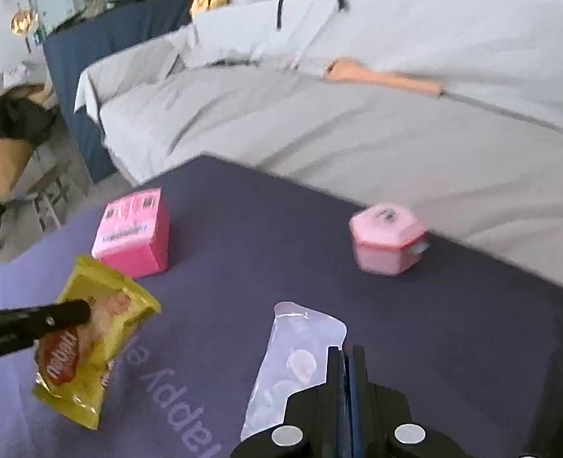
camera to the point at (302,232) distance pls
approximately 407 millimetres

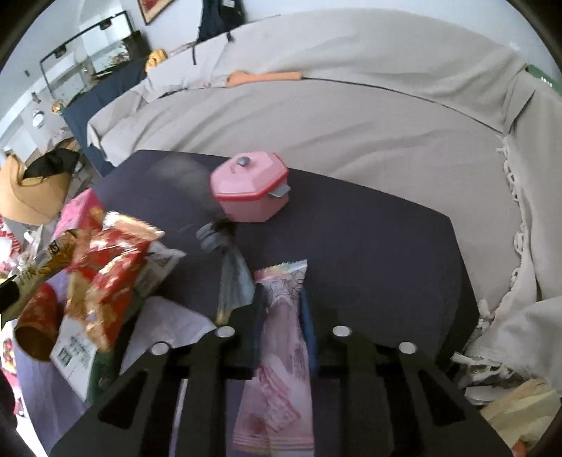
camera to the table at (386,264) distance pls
approximately 137 millimetres

